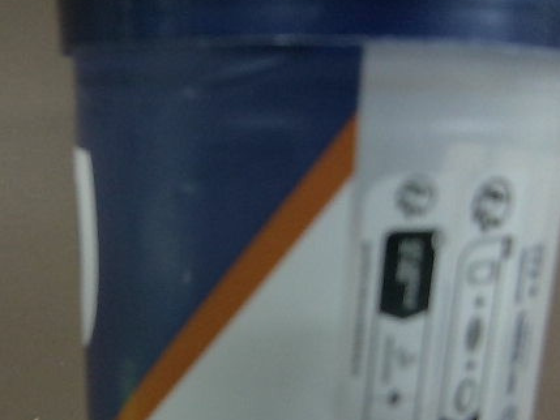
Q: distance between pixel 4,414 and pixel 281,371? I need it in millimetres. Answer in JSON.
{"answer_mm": 134}

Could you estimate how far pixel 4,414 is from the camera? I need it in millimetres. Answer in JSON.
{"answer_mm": 166}

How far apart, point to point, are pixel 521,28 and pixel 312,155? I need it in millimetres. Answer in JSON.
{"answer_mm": 37}

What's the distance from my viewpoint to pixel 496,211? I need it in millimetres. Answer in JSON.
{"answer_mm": 173}

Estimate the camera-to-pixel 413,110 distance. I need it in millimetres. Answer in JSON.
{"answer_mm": 66}

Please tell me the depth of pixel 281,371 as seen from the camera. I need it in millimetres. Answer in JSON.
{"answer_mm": 66}

